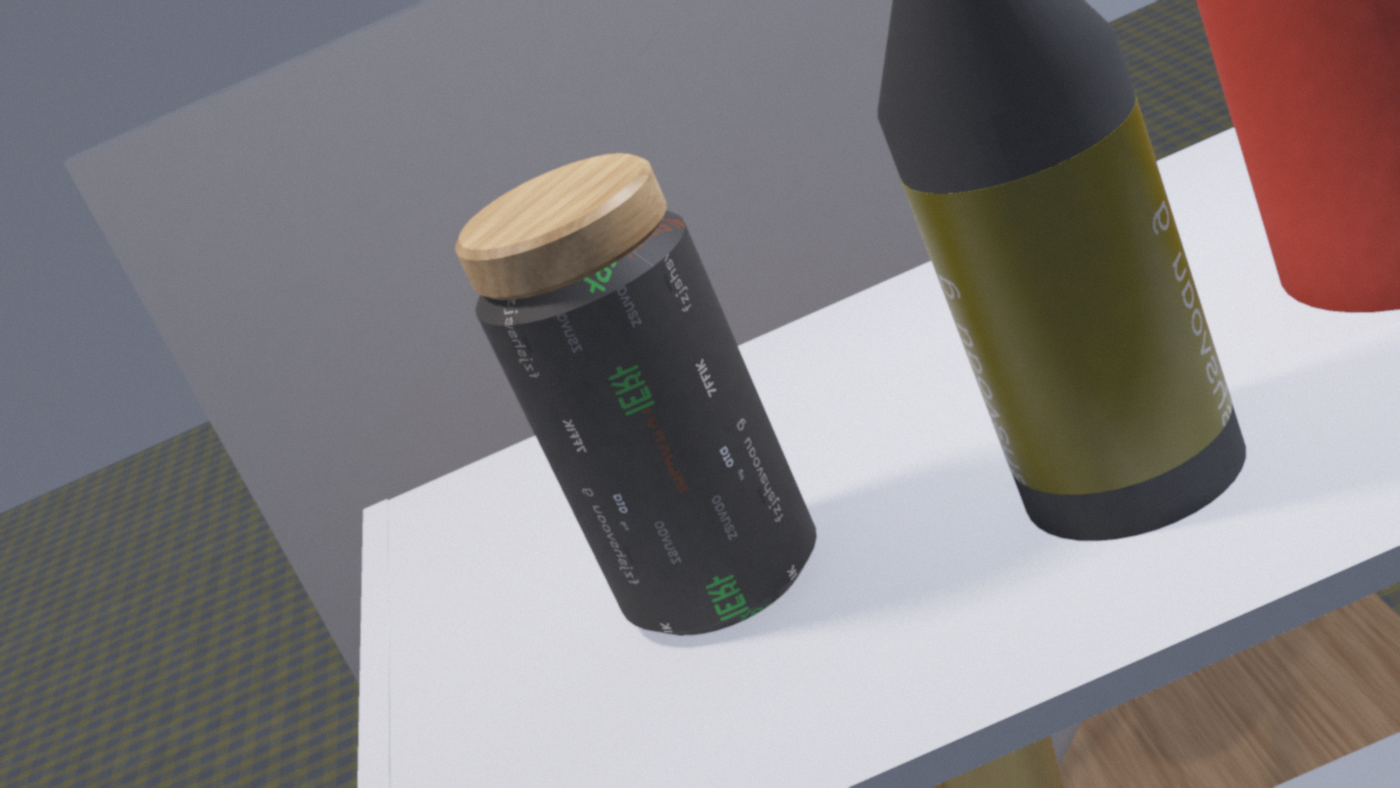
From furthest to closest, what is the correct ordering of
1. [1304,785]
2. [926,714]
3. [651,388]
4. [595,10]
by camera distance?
[595,10], [1304,785], [651,388], [926,714]

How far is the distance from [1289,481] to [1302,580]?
0.045 meters

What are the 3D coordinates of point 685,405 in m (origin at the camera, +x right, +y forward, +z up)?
(-0.004, 0.504, -0.003)

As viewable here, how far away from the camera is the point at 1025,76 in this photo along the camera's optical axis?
0.447 m

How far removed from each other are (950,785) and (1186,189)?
1.207 feet

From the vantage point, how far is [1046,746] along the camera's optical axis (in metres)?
0.936

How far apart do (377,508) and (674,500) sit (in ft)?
0.728

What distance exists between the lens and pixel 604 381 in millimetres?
497

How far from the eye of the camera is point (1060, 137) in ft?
1.481

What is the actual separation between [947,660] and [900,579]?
0.149 ft

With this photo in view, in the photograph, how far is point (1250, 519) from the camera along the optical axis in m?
0.483

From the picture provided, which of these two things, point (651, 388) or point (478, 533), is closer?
point (651, 388)

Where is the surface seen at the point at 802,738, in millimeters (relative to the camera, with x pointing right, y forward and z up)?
(25, 475, -85)

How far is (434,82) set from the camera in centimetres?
168.2

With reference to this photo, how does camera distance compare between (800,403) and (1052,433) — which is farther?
(800,403)

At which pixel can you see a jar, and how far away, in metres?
(638, 395), 0.499 metres

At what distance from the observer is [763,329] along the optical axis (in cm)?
181.5

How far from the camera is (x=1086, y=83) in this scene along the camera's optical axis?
1.480 ft
